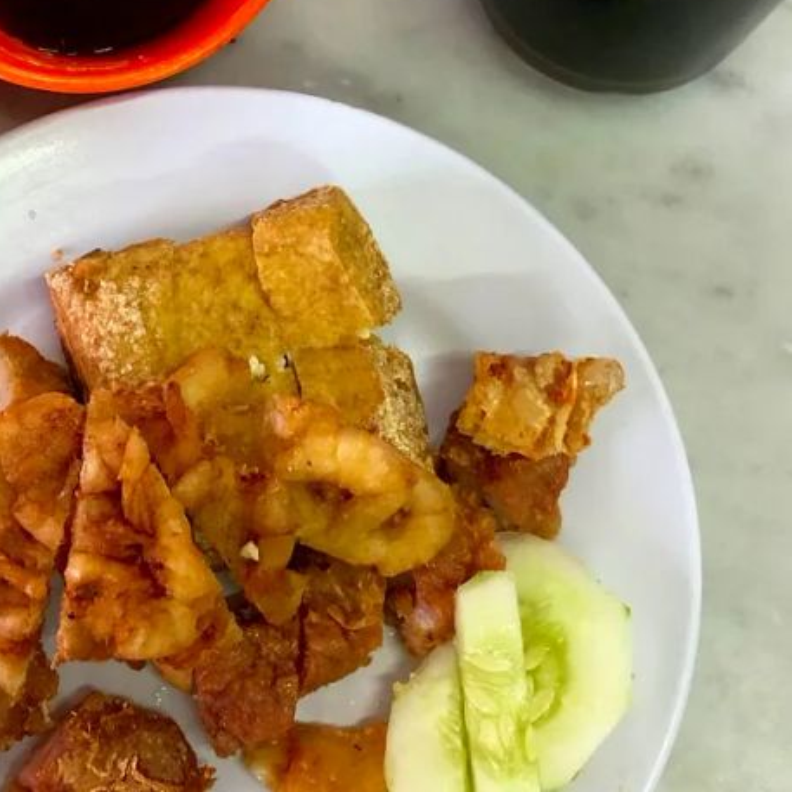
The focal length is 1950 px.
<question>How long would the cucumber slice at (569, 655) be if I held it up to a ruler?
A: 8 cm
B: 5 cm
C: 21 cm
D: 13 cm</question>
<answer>B</answer>
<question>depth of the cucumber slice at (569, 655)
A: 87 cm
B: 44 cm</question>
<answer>B</answer>
